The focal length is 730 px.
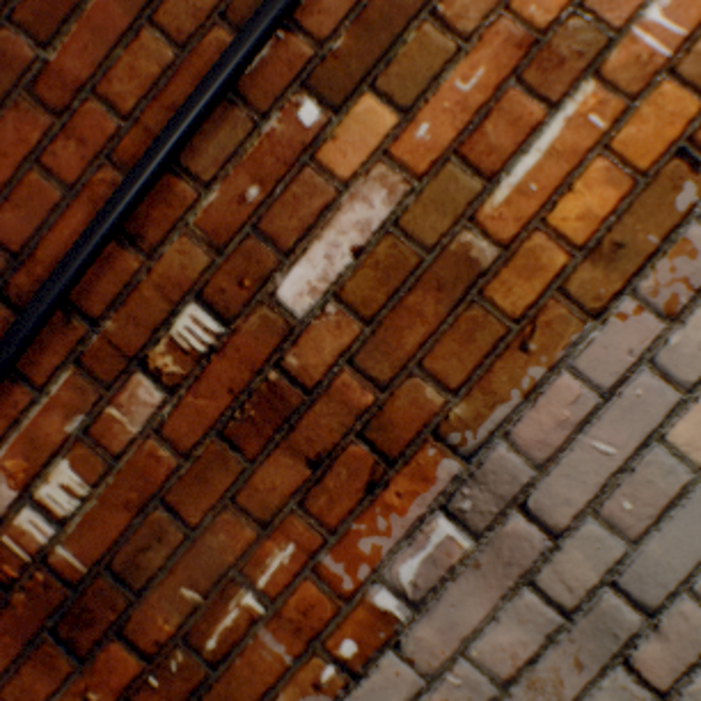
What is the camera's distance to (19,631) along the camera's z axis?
48.5 inches

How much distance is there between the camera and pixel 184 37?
4.27 feet

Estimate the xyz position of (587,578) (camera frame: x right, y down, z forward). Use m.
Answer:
(0.38, 0.37, 1.20)

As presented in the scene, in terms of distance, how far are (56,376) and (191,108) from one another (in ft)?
1.70

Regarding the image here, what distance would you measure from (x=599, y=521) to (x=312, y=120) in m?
0.82

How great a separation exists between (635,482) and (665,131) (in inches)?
22.5

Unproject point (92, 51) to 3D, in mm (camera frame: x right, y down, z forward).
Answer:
(-456, -517, 1289)

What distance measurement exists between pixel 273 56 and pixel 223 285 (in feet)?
1.32

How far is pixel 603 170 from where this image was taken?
4.19 feet

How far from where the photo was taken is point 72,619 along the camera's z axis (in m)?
1.23

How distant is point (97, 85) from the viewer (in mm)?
1289

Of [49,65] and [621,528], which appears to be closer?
[621,528]

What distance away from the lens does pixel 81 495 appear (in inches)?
49.3

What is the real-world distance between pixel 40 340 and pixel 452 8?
3.00ft

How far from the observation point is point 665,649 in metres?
1.18

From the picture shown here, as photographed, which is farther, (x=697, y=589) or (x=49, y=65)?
(x=49, y=65)

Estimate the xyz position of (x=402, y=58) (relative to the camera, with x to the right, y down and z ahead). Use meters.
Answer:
(0.08, -0.49, 1.31)

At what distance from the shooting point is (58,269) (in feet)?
4.01

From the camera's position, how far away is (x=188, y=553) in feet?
4.06

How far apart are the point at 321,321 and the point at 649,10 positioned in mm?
735
